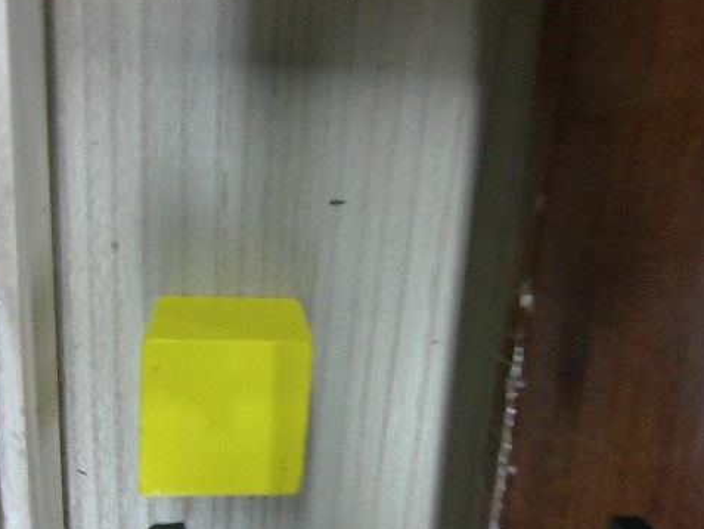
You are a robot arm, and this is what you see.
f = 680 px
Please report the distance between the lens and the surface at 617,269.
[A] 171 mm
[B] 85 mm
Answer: [A]
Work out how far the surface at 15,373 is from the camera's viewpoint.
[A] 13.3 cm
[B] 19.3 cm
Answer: [B]
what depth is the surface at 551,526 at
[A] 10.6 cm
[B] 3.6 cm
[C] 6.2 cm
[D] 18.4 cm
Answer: [D]
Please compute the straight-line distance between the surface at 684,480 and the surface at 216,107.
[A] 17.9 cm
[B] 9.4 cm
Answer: [A]
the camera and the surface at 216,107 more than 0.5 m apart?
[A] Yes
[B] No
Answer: [B]
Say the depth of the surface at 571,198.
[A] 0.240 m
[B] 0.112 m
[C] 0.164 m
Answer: [C]
